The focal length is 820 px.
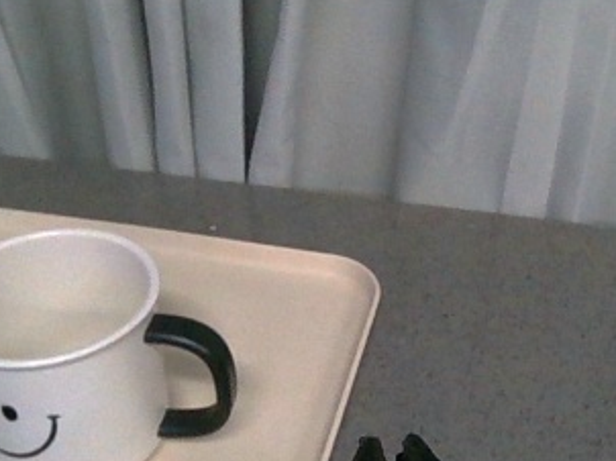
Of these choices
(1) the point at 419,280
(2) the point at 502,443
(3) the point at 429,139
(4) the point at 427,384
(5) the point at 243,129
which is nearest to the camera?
(2) the point at 502,443

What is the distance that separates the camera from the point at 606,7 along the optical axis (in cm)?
46.4

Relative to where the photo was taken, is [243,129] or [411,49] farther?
[243,129]

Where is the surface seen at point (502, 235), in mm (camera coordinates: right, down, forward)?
(130, 4, 540)

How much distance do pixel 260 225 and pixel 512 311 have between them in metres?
0.18

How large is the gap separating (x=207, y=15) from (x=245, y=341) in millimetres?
214

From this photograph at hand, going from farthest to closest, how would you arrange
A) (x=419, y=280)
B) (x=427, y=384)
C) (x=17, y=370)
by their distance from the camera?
1. (x=419, y=280)
2. (x=427, y=384)
3. (x=17, y=370)

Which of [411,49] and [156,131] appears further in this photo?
[156,131]

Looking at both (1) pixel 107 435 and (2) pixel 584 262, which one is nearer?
(1) pixel 107 435

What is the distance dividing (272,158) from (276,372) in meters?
0.20

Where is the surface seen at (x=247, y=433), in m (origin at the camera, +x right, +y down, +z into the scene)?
(-0.029, 0.099, 0.390)

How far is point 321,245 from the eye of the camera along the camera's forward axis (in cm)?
53.5

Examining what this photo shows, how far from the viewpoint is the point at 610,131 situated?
1.695ft

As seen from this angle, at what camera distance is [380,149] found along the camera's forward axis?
0.57 meters

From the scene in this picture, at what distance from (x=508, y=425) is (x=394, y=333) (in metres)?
0.09

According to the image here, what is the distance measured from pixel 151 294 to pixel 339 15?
10.40 inches

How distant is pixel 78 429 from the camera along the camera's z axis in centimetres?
33.0

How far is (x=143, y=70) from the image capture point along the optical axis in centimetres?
56.8

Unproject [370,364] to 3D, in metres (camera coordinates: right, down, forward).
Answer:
(0.034, 0.072, 0.434)

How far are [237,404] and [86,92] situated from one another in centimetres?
30.2

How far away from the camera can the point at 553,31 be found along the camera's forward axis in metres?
0.47

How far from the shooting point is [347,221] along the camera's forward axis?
0.56 meters

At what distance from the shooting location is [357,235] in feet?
1.78
